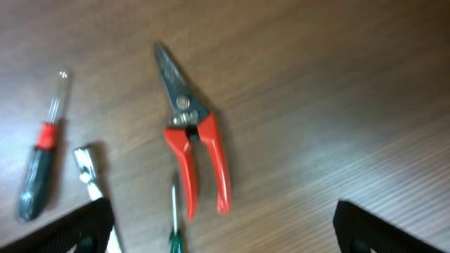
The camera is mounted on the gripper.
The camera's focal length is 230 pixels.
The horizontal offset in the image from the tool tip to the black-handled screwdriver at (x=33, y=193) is eighteen centimetres to the left.
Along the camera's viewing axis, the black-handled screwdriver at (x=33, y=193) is twenty-one centimetres out.
